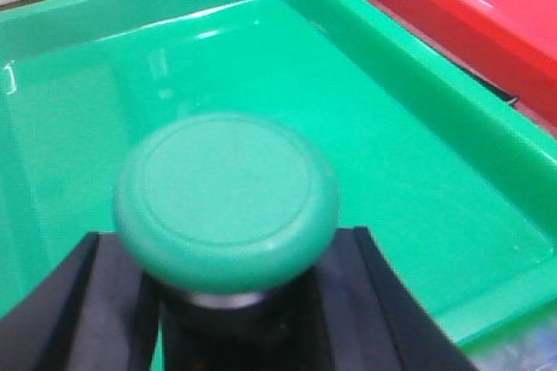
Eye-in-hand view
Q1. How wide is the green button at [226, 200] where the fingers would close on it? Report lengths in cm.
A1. About 3.4cm, judging by the image.

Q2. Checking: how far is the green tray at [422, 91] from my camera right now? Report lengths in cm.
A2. Estimated at 34.0cm.

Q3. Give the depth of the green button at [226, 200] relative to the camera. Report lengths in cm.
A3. I'd estimate 9.0cm.

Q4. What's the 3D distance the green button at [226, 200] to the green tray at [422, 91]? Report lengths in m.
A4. Roughly 0.275m.

